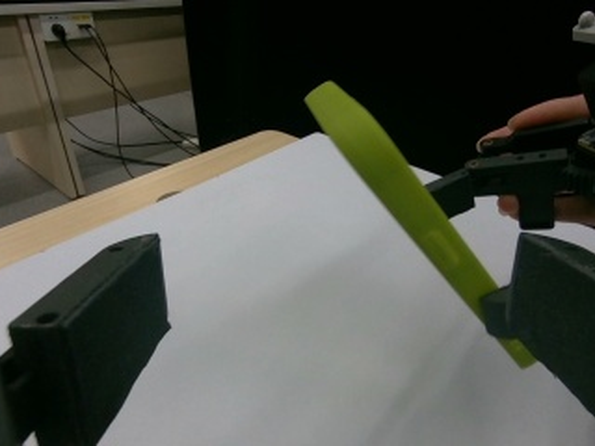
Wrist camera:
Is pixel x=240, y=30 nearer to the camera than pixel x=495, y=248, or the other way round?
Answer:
Pixel x=495, y=248.
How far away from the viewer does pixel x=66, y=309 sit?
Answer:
0.065 metres.
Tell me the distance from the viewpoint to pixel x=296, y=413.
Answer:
0.246 metres.
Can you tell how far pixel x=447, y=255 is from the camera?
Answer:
0.139 metres.
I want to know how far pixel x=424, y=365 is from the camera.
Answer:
0.280 metres.
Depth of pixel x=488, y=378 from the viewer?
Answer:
0.273 metres.
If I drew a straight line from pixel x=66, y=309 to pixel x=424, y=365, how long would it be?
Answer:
0.263 metres.
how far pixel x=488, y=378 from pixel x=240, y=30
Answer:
1.267 metres.
